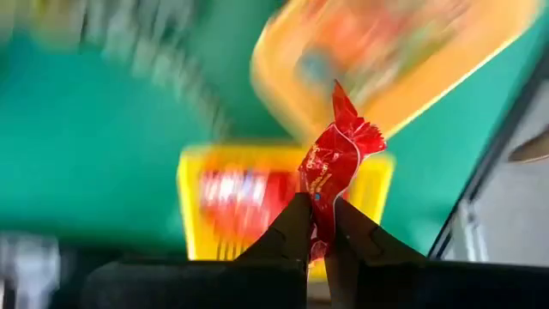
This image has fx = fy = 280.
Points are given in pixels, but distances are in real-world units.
Question: What's the as-the-crow-flies distance from pixel x=113, y=90 to pixel x=58, y=195? Tell me briefly.
Answer: Best guess: 4.8 inches.

Question: Compute the depth of pixel x=329, y=66 in camera coordinates. Tell me briefly.
Answer: Approximately 8.1 inches.

Question: Please give distance of pixel x=424, y=246 from pixel x=30, y=185. Tell me briefly.
Answer: ~15.9 inches

Question: How far into the scene is pixel x=424, y=246, counting from the camera? Tell me briefly.
Answer: Its depth is about 12.2 inches.

Question: Quick check: how far is pixel x=84, y=251 from pixel x=329, y=66? Tell me briefly.
Answer: Around 11.7 inches, point to point.

Question: Say the depth of pixel x=444, y=177. Tell me briefly.
Answer: 10.8 inches.

Question: whats closer to the camera pixel x=113, y=90 or pixel x=84, y=251
Tell me briefly.
Answer: The nearer one is pixel x=113, y=90.

